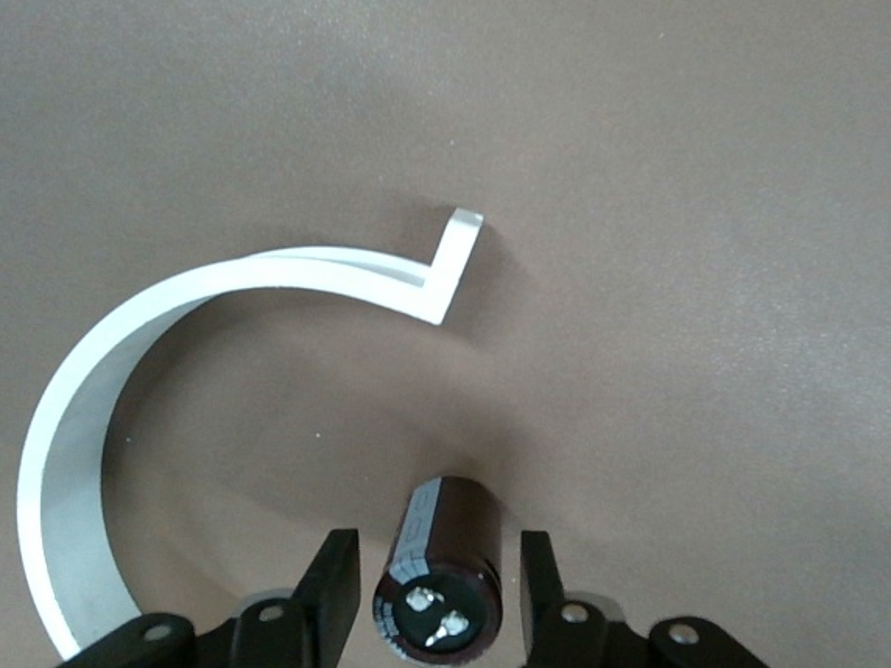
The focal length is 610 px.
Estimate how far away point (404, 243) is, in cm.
16.4
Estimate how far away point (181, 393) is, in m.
0.175
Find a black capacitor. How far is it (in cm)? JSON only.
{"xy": [441, 567], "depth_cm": 13.2}
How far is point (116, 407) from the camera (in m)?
0.177
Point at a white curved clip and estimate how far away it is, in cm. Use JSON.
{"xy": [91, 427], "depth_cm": 16.8}
